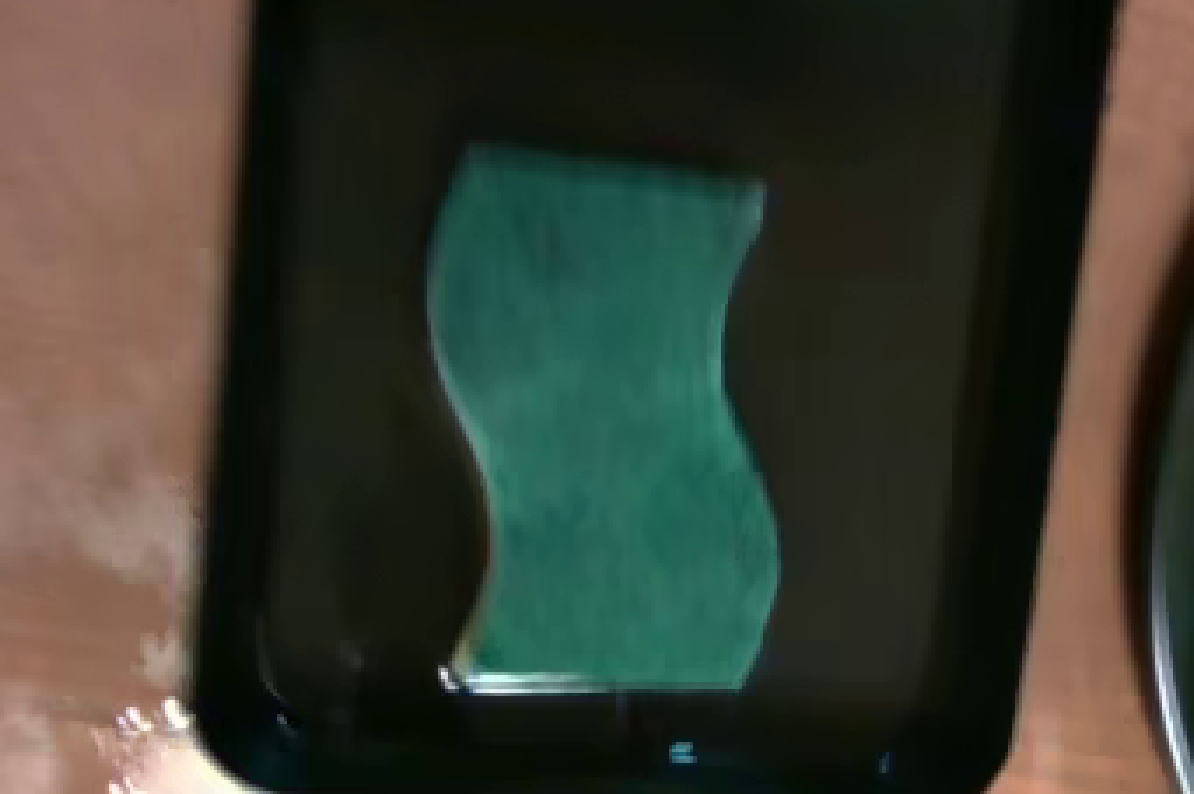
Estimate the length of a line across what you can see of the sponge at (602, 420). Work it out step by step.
Actual size ≈ 12.7 cm
Edges: (592, 157), (614, 692)
Size in the image = √((614 − 592)² + (692 − 157)²) = 535 px
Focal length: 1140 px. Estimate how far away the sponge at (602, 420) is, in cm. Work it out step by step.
Depth = focal length × actual size ÷ size in the image = 1140 × 12.7 ÷ 535 = 27.1 cm
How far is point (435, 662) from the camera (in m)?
0.273
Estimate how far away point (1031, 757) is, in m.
0.321
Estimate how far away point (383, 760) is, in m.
0.269
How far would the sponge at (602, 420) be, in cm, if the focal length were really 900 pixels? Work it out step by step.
Depth = focal length × actual size ÷ size in the image = 900 × 12.7 ÷ 535 = 21.4 cm
